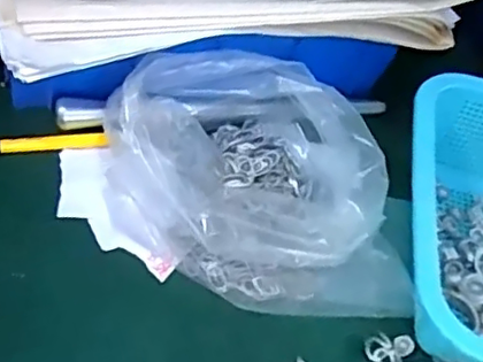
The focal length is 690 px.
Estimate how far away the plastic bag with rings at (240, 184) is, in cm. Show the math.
Opposite edges: (107, 184), (388, 184)
Real span ≈ 16.8 cm
Span in the image = 388 - 107 = 281 px
Distance = focal length × real span / span in the image = 690 × 16.8 / 281 = 41.3 cm
